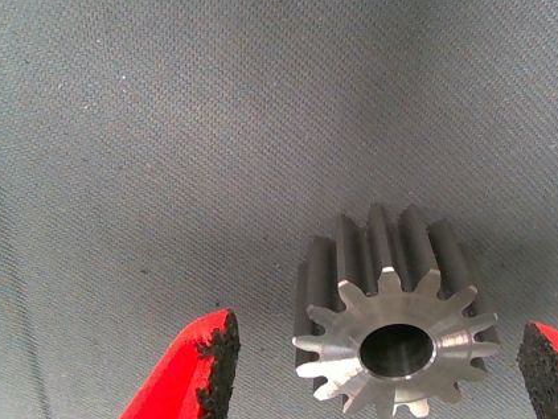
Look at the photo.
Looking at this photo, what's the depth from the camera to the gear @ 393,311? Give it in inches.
roughly 3.8 inches
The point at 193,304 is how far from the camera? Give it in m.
roughly 0.130 meters
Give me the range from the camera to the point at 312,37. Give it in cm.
roughly 9.7 centimeters
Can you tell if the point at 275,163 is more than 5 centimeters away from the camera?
yes
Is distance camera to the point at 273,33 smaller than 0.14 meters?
yes
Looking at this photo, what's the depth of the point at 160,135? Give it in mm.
roughly 109 millimeters
